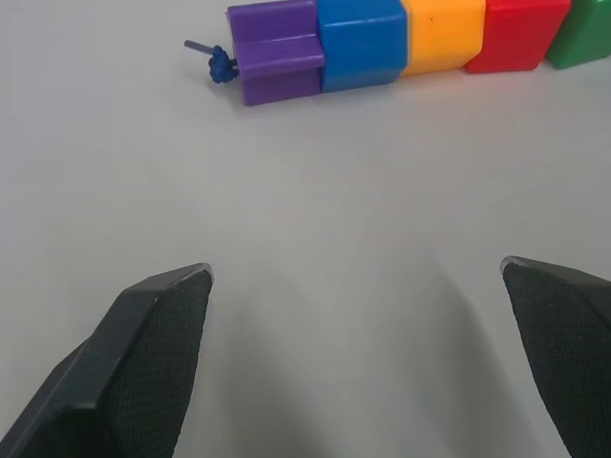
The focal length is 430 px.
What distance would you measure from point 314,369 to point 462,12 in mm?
139

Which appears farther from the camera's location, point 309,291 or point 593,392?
point 309,291

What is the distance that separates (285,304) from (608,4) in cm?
16.8

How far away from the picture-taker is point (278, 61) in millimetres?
157

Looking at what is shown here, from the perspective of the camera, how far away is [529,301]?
3.50 inches

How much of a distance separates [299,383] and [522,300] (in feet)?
0.207

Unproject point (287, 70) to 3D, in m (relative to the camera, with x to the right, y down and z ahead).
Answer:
(-0.007, -0.059, 0.160)

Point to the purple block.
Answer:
[280, 50]

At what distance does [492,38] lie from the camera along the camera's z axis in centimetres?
16.6

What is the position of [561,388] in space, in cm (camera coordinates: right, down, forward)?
(4.7, 2.9, 7.5)

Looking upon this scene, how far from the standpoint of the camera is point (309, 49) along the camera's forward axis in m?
0.159

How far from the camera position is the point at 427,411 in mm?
113

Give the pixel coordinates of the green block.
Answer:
(601, 14)

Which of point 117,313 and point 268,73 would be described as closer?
point 117,313

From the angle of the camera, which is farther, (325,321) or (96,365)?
(325,321)

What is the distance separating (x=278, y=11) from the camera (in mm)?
154

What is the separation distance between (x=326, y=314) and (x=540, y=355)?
2.42 inches

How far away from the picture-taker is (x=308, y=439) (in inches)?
4.42

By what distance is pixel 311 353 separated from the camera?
0.123 meters
